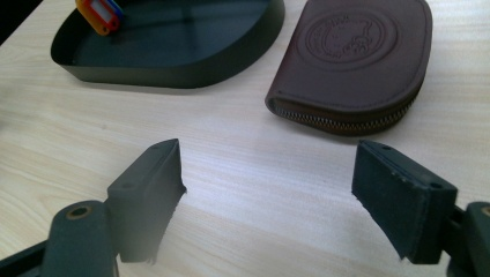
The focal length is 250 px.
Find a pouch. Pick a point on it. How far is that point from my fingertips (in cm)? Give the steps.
Where the fingertips would meet: at (264, 152), depth ≈ 11.2 cm
Pouch: at (354, 64), depth ≈ 14.9 cm
Forward = object depth - fingertip depth = 14.9 - 11.2 = 3.7 cm
Right of the fingertips ≈ 5.6 cm
Down from the fingertips ≈ -5.1 cm
Distance = sqrt(forward^2 + right^2 + down^2) = sqrt(3.7^2 + 5.6^2 + (-5.1)^2) = 8.4 cm
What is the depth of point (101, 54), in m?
0.314
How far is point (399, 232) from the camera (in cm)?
7.4
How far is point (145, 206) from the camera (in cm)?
6.7
